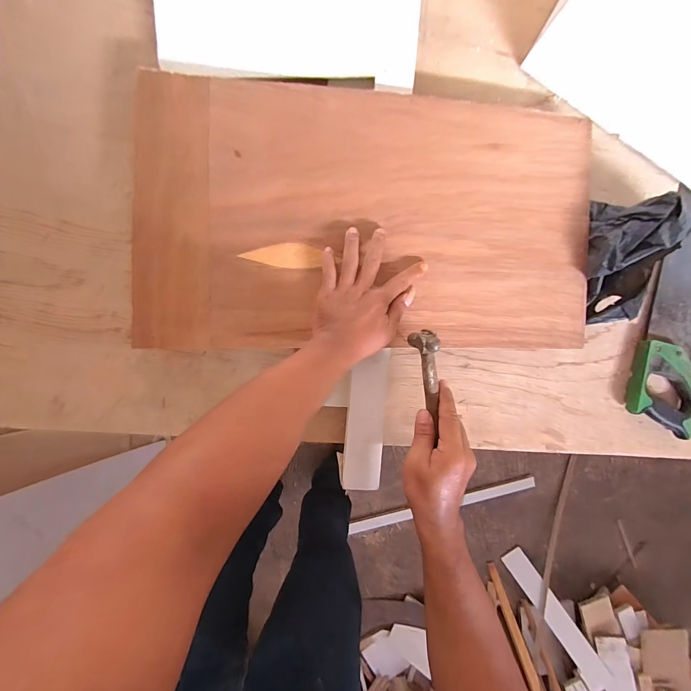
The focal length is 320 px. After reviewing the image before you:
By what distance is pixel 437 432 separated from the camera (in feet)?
1.23

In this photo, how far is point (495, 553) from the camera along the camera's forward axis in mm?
1233

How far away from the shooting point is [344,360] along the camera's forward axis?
36.6 cm

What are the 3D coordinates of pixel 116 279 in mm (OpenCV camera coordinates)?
(-317, -91, 438)

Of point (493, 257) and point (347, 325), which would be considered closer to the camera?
point (347, 325)

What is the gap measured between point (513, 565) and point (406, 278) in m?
1.35

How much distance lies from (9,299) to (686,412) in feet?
3.31

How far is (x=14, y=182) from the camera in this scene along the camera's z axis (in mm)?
409

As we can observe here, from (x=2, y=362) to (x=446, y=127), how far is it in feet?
2.21

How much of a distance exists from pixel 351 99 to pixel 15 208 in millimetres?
458

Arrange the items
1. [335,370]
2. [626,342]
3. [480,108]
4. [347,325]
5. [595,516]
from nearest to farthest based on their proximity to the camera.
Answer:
[335,370], [347,325], [480,108], [626,342], [595,516]

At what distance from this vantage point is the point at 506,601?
1154mm

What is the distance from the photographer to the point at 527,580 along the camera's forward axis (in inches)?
46.92

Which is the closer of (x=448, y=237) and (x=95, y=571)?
(x=95, y=571)

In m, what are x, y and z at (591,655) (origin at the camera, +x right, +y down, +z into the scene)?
(0.851, 1.074, 1.097)

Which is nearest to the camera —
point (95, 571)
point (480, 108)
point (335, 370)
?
point (95, 571)

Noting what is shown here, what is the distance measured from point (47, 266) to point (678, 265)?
95.0 cm

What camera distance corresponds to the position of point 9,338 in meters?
0.43

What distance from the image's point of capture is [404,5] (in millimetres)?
431

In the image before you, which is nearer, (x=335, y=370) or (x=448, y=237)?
(x=335, y=370)

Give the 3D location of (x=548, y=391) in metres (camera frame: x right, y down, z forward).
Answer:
(0.329, 0.074, 0.514)

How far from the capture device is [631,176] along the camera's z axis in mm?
502

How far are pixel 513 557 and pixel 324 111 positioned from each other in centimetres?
153.9
